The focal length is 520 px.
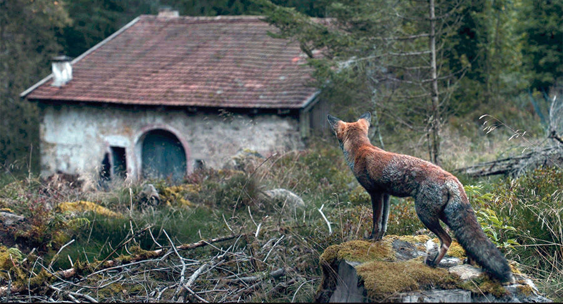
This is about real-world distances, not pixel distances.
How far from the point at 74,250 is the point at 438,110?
687cm

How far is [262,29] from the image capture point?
1925 cm

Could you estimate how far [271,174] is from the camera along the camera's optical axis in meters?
8.87

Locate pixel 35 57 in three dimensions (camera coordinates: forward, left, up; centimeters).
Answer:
(2578, 1216, 470)

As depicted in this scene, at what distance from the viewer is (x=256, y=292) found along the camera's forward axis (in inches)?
169

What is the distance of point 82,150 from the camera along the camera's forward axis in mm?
17781

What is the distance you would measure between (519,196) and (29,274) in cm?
521

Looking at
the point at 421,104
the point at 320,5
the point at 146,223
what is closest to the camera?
the point at 146,223

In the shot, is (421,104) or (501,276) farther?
(421,104)

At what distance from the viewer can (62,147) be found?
18.1m

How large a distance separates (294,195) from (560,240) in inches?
145

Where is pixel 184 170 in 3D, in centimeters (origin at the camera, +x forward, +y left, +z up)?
(1661, 310, -58)

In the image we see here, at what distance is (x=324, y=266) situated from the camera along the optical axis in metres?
4.07

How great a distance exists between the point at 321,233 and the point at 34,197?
4284 mm

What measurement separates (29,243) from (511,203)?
5374 millimetres

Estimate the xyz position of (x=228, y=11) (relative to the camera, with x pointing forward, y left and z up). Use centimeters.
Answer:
(2512, 254, 677)

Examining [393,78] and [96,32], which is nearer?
[393,78]

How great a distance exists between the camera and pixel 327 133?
47.4 ft

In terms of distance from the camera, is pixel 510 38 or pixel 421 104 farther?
pixel 510 38

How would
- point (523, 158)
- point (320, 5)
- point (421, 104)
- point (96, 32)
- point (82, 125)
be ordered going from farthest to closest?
point (96, 32) → point (82, 125) → point (320, 5) → point (421, 104) → point (523, 158)

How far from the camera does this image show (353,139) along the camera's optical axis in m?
4.39

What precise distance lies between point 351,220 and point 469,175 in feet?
11.2

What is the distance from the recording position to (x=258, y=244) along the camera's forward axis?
5266 mm
